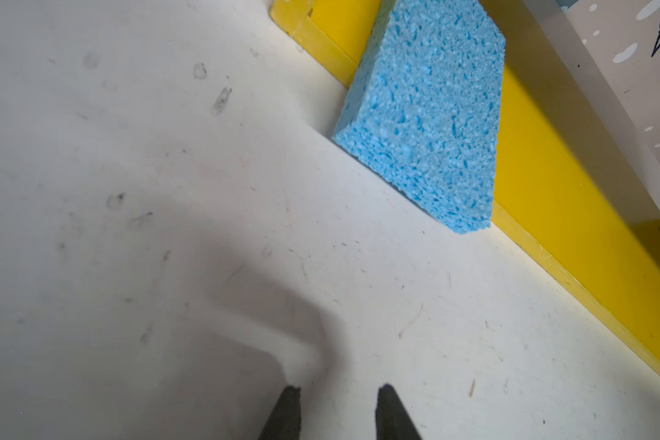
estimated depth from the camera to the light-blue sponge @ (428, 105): 12.6 cm
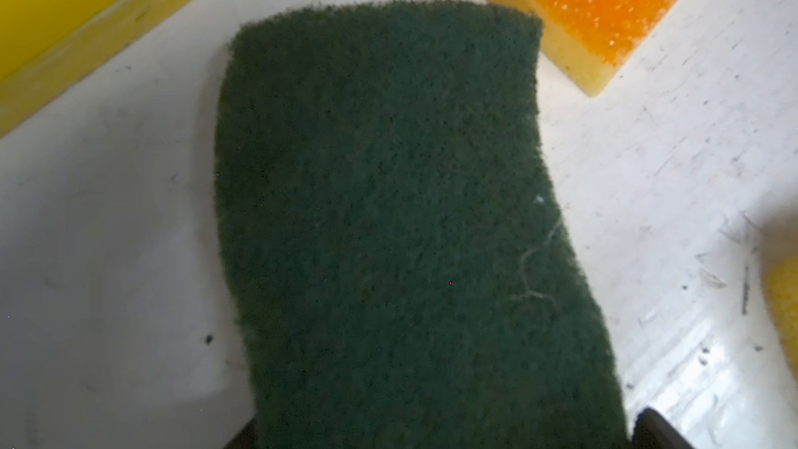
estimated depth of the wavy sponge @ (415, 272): 8.9 cm
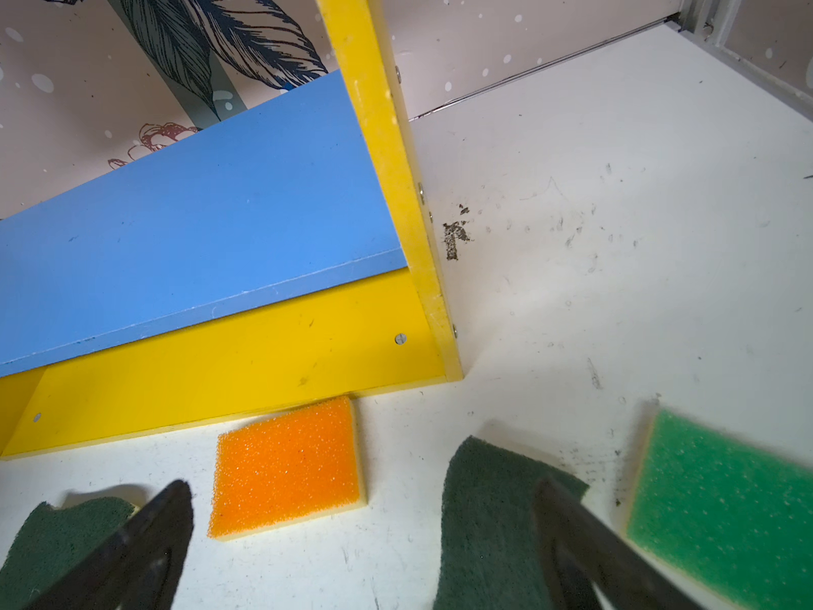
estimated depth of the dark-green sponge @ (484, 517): 19.1 cm
